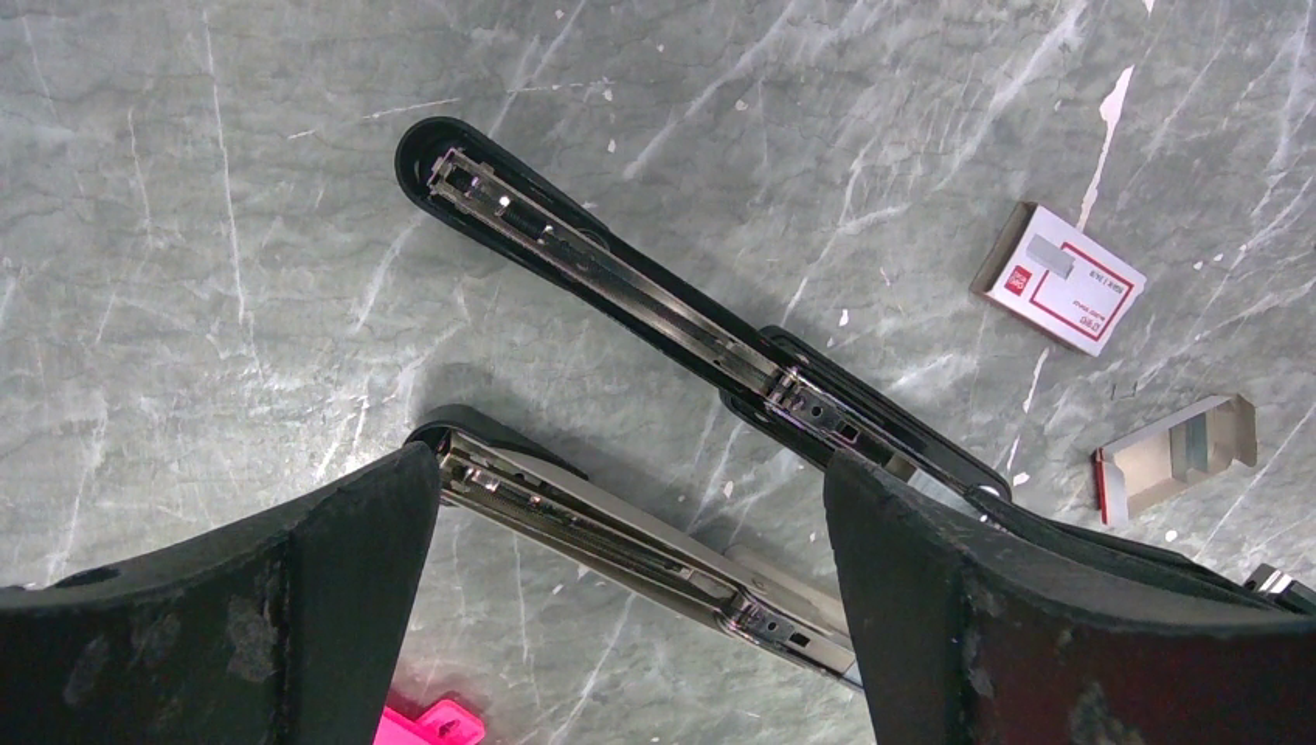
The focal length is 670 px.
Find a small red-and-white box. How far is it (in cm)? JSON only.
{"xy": [1052, 278], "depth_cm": 26.6}
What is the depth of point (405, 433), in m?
0.237
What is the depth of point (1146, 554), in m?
0.231
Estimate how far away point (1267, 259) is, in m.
0.304
